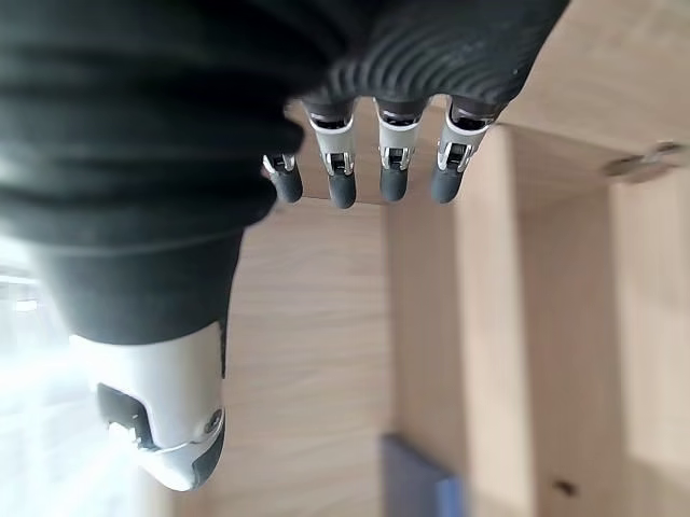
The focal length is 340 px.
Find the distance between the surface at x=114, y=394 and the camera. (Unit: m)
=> 0.091 m.
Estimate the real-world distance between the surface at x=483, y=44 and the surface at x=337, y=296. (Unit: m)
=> 0.618 m.
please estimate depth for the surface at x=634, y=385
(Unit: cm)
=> 59.8 cm.
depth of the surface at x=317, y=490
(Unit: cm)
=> 63.9 cm.
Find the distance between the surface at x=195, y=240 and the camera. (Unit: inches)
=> 2.7 in.
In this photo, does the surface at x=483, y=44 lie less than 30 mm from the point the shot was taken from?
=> No.
